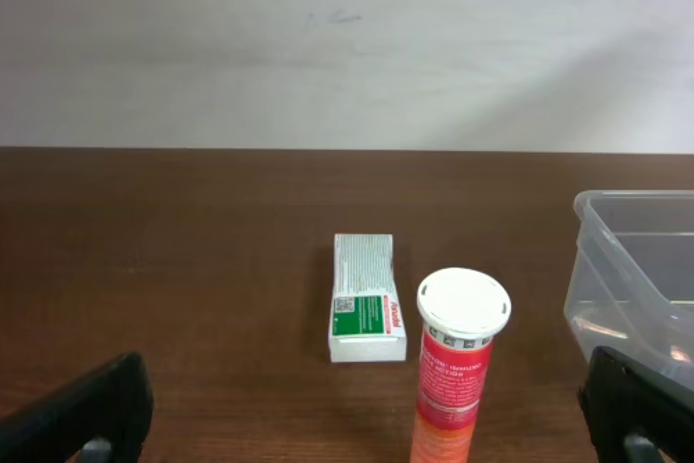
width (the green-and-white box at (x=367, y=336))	0.045 m
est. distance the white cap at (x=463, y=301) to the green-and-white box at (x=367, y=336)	0.145 m
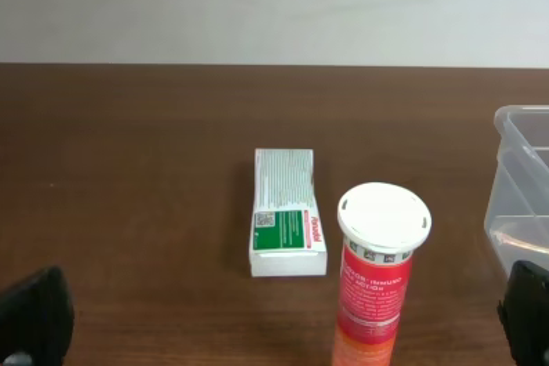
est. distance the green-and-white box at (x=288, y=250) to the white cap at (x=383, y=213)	0.144 m
